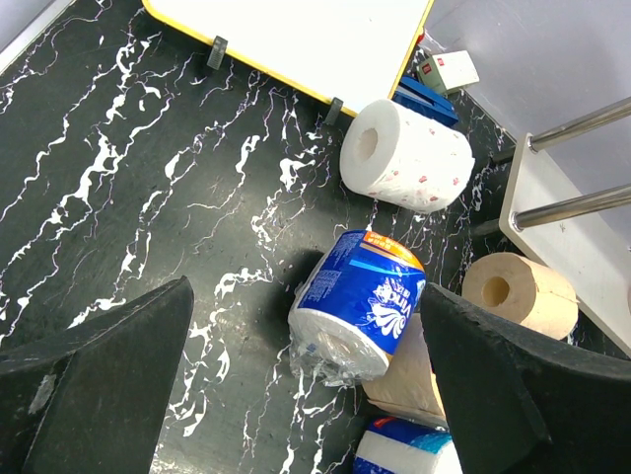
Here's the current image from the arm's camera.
Input: Suppose I rotate this shot 90° counterclockwise to make it portrait. Will the white roll near (401, 158) sit lower or higher in the frame than the tan roll near (516, 288)?
Output: lower
Input: Looking from the camera, where would a wedge on the white roll near (401, 158) stop it from drifting sideways into the tan roll near (516, 288), left or right?
Output: right
